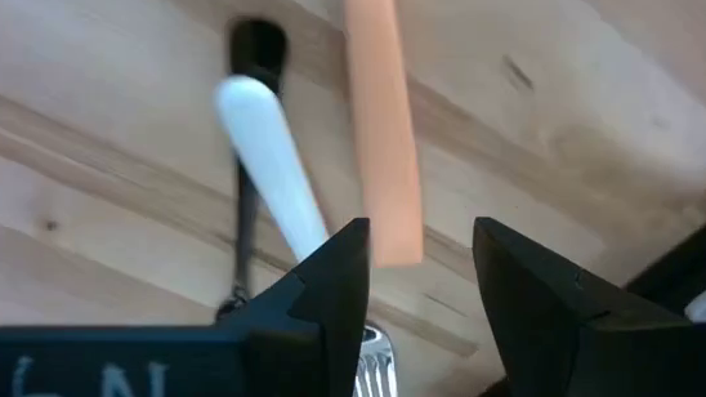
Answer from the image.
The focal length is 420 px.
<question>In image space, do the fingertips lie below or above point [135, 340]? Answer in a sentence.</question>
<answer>In the 2D image, the fingertips are above point [135, 340].</answer>
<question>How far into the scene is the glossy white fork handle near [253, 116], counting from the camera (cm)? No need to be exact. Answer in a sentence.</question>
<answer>The depth is 13cm.</answer>
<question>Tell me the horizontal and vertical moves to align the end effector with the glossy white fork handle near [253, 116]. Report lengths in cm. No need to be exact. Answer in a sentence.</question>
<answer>That's 5cm left and 3cm up.</answer>
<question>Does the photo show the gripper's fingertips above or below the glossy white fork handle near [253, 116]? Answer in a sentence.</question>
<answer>In the photo, the gripper's fingertips are below the glossy white fork handle near [253, 116].</answer>
